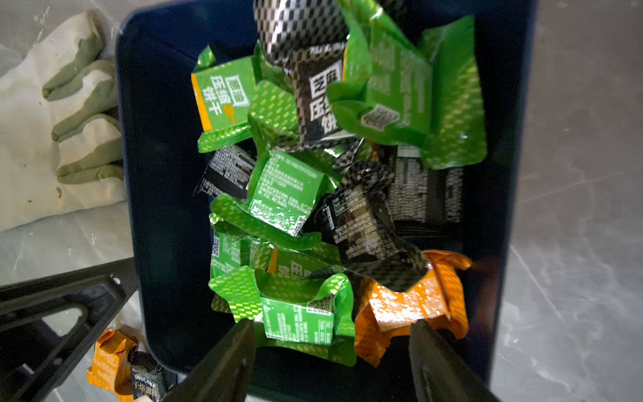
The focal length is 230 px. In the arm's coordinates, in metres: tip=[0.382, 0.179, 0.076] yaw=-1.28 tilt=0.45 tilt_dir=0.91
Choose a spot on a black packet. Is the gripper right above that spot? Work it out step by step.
Black packet: at (152, 380)
Spot straight below the gripper: (339, 296)
Error right in the image ≈ -0.182 m
Error up in the image ≈ -0.118 m
Image right, in the arm's axes = (cos(yaw), sin(yaw)) = (cos(-1.28), sin(-1.28)) = (0.287, -0.958)
Image up, in the arm's axes = (-sin(yaw), cos(yaw)) = (0.958, 0.287)
Move = error right × image right + error up × image up = -0.182 × (0.287, -0.958) + (-0.118) × (0.958, 0.287) = (-0.165, 0.140) m
Target = tip + move = (0.382, 0.179) + (-0.165, 0.140) = (0.217, 0.319) m
Distance to move = √((-0.165)² + 0.140²) = 0.216 m
Lined up (within 0.02 m)? 0.216 ≥ 0.02, so no
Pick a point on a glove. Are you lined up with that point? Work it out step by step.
Glove: at (61, 171)
Spot straight below the gripper: (339, 296)
Error right in the image ≈ -0.280 m
Error up in the image ≈ 0.062 m
Image right, in the arm's axes = (cos(yaw), sin(yaw)) = (cos(-1.28), sin(-1.28)) = (0.287, -0.958)
Image up, in the arm's axes = (-sin(yaw), cos(yaw)) = (0.958, 0.287)
Move = error right × image right + error up × image up = -0.280 × (0.287, -0.958) + 0.062 × (0.958, 0.287) = (-0.021, 0.286) m
Target = tip + move = (0.382, 0.179) + (-0.021, 0.286) = (0.361, 0.465) m
Distance to move = √((-0.021)² + 0.286²) = 0.287 m
Lined up (within 0.02 m)? 0.287 ≥ 0.02, so no
